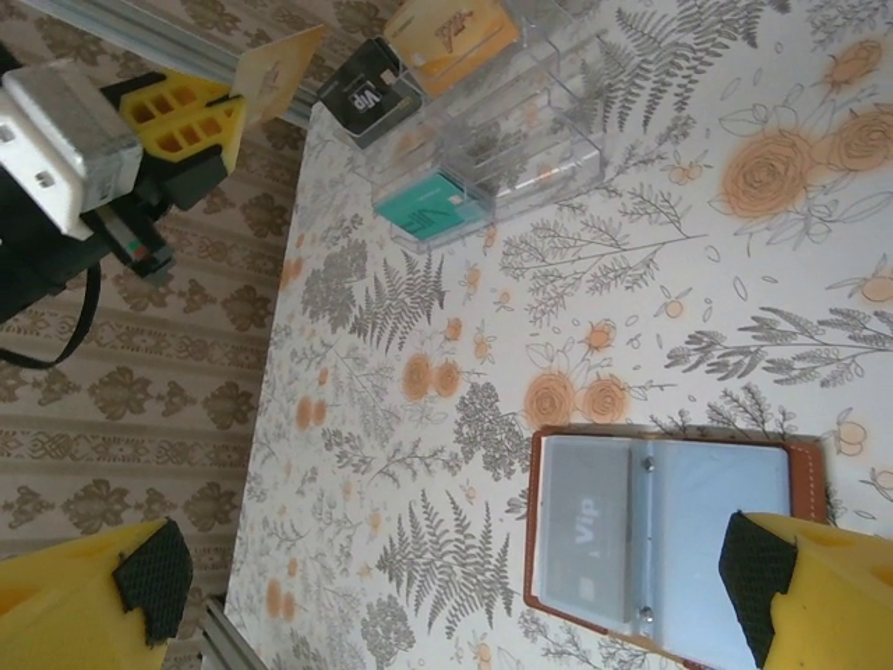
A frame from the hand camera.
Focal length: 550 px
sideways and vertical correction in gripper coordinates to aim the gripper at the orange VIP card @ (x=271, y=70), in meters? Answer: left: 0.095 meters, then up: 0.077 meters
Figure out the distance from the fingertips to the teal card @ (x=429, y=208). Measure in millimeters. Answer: 365 millimeters
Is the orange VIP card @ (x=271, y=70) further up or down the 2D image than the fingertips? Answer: up
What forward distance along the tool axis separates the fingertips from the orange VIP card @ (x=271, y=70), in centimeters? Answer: 25.3 centimeters
